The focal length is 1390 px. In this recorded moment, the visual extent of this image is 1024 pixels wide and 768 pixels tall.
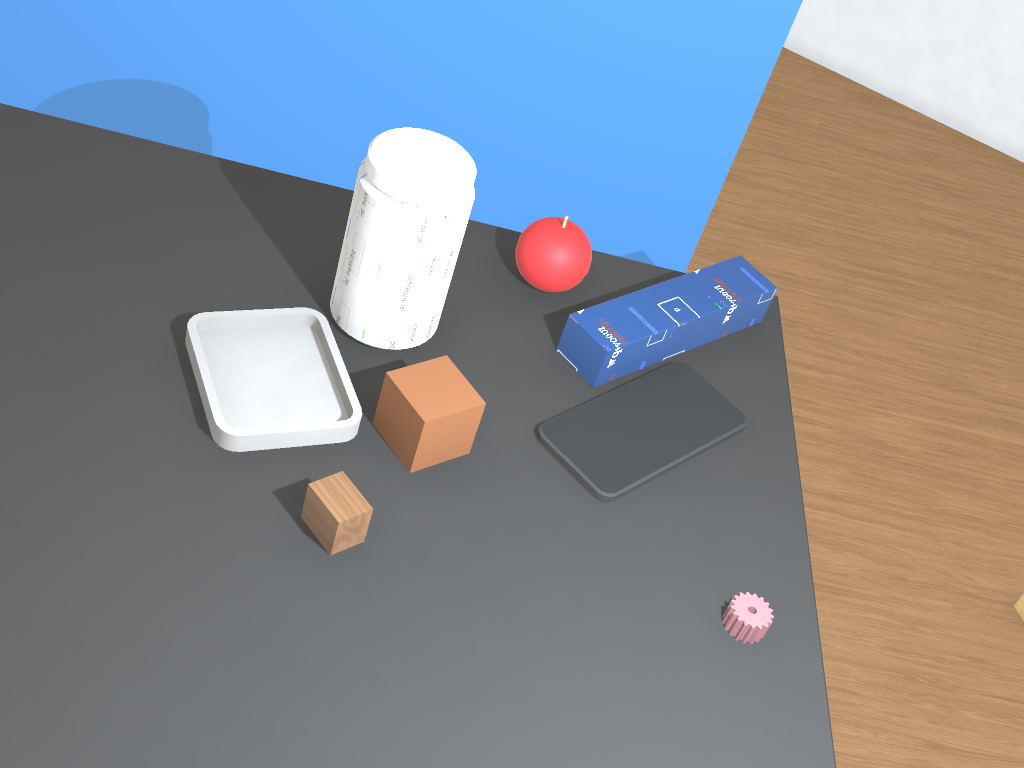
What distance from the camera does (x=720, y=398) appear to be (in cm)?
104.9

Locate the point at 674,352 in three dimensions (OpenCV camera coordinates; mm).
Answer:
(126, -24, 1079)

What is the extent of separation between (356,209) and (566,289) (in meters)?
0.212

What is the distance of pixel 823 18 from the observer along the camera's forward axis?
11.518 feet

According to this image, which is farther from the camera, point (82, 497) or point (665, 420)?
point (665, 420)

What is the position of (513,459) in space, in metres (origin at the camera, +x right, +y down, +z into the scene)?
(0.001, 0.052, 0.958)

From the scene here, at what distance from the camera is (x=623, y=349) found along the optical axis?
102.1cm

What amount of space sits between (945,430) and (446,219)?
6.233ft

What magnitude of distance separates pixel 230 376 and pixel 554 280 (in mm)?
269

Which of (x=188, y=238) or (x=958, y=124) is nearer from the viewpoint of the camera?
(x=188, y=238)

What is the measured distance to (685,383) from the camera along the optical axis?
3.448 feet

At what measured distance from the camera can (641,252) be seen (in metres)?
1.576

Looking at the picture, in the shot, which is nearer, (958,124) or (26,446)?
(26,446)

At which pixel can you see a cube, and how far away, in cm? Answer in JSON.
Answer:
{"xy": [428, 413], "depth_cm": 89.9}

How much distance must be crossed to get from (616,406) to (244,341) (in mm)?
270

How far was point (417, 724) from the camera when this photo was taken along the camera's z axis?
78.7cm

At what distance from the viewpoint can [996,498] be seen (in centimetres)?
250.6

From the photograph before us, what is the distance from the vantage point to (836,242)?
117.62 inches

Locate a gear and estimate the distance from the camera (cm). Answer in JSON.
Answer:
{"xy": [747, 617], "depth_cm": 88.5}
